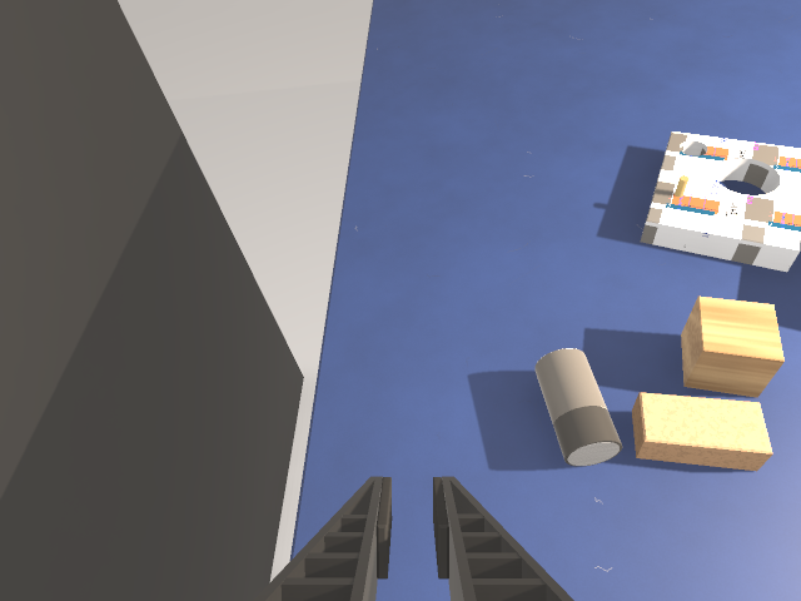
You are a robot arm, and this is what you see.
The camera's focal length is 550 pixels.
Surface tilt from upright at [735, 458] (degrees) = 0
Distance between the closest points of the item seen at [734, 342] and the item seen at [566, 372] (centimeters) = 4.6
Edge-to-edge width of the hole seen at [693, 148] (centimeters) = 1.7
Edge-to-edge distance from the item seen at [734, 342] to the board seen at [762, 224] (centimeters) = 5.8
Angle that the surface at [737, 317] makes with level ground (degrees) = 0
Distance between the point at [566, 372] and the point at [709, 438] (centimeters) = 6.5
